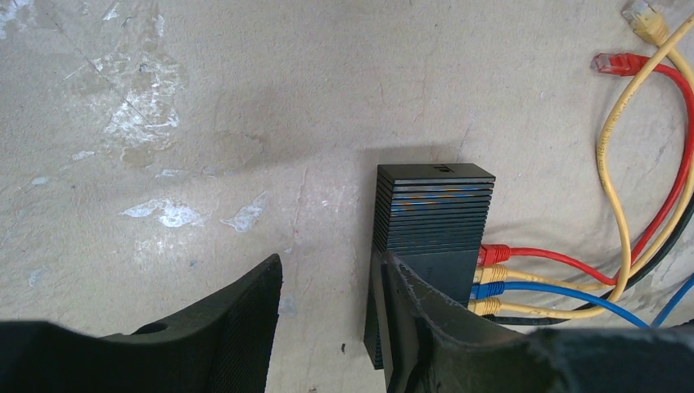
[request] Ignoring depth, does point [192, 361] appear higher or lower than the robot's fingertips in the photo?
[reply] Lower.
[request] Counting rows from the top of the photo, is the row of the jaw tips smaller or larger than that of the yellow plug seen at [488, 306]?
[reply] Smaller.
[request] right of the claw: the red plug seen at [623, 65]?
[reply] Yep.
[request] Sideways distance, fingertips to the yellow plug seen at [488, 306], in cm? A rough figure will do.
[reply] right: 11
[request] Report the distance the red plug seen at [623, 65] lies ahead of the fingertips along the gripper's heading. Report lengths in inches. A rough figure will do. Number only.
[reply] 6
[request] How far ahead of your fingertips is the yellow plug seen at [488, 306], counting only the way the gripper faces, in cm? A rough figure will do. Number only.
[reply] 3
